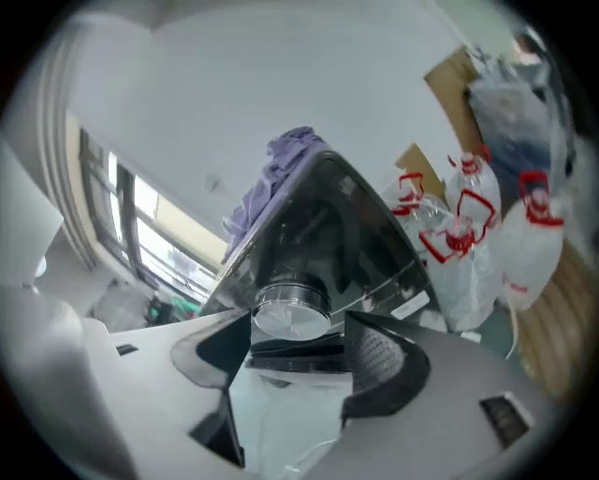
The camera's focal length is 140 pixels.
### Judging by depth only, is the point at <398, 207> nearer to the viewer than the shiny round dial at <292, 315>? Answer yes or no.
no

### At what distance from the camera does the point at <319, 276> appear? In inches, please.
The camera is separated from the point at <319, 276> by 3.7 in.

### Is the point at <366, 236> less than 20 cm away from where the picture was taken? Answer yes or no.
yes

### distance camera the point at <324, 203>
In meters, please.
The point at <324, 203> has a depth from the camera of 0.070 m.

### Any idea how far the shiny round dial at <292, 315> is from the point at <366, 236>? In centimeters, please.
A string stretched from the shiny round dial at <292, 315> to the point at <366, 236> would measure 7.0 cm.

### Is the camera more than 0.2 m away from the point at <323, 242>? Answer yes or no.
no

